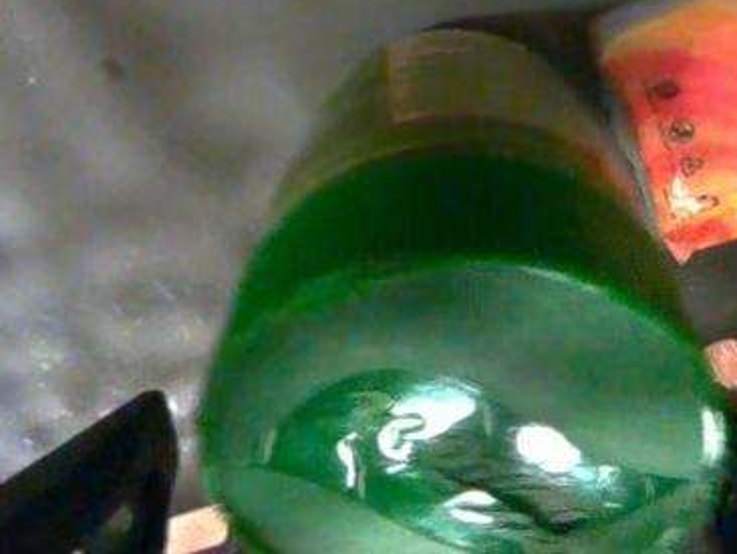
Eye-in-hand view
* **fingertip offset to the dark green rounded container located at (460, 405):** 0.3 centimeters to the right, then 1.9 centimeters up, then 1.6 centimeters back.
